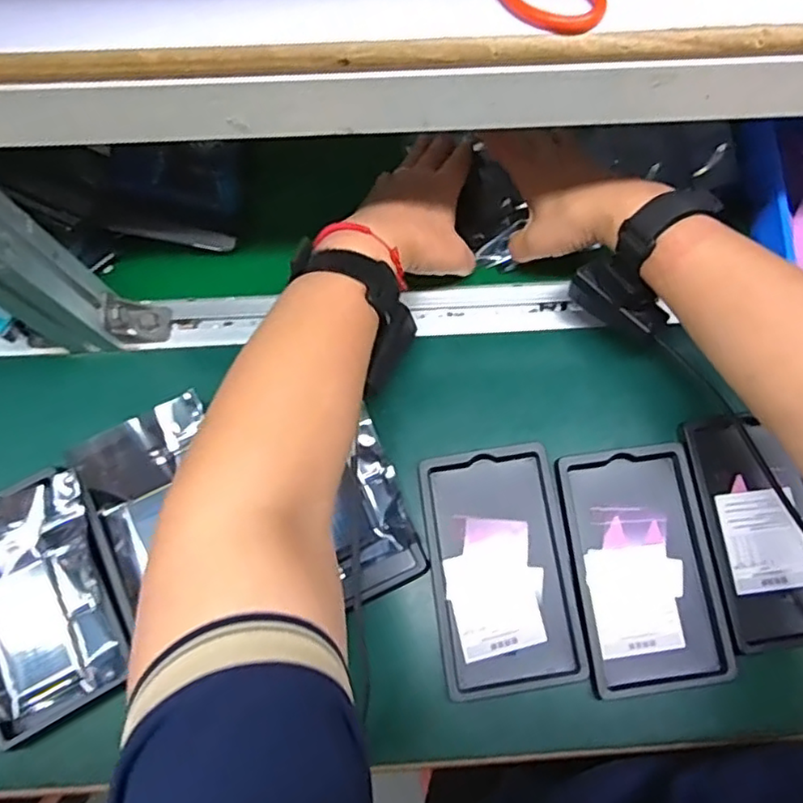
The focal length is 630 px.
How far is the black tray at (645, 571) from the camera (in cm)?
43.8
